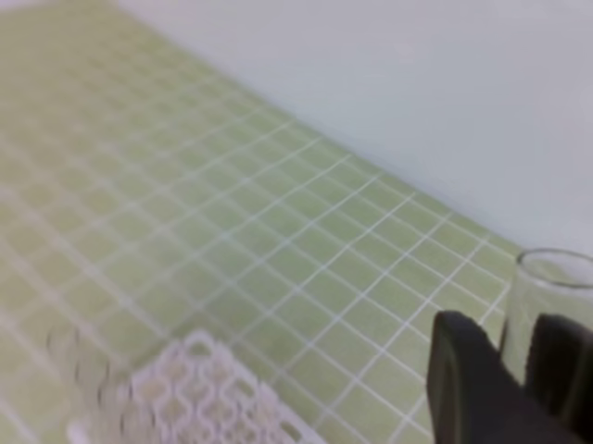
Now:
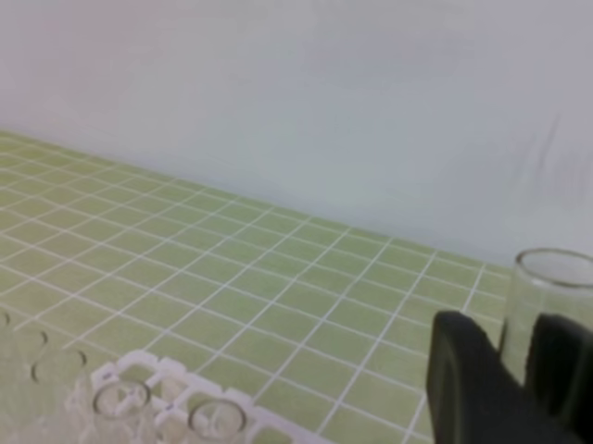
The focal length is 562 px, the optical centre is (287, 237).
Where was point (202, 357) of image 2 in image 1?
[254, 315]
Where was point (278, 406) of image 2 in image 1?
[306, 374]
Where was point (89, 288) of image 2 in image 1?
[172, 227]
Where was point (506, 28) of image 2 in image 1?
out of view
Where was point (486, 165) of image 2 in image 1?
[554, 169]
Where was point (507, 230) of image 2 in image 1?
[559, 232]
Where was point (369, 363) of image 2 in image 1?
[391, 347]
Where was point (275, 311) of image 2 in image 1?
[322, 279]
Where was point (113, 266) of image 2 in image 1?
[194, 207]
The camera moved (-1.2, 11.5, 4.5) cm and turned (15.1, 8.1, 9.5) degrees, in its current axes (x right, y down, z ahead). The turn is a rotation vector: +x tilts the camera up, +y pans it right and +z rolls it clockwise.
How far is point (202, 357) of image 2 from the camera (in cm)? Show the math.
Same point in image 1: (254, 315)
Lens distortion: small
Without the rotation = (254, 315) rotated by (-15.1, -8.1, -9.5) degrees = (195, 490)
Disparity in y = 490 - 357 = 133 px
Pixels from centre = 490 - 237 = 253 px
Depth = (focal length * move down - pixels from centre * move ahead) / disparity = (562 * 11.5 - 253 * 4.5) / 133 = (6463 - 1138.5) / 133 = 5324.5 / 133 = 40.0 cm
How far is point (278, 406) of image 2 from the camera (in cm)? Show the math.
Same point in image 1: (306, 374)
Lens distortion: small
Without the rotation = (306, 374) rotated by (-15.1, -8.1, -9.5) degrees = (262, 547)
Disparity in y = 547 - 406 = 141 px
Pixels from centre = 547 - 237 = 310 px
Depth = (focal length * move down - pixels from centre * move ahead) / disparity = (562 * 11.5 - 310 * 4.5) / 141 = (6463 - 1395) / 141 = 5068 / 141 = 35.9 cm
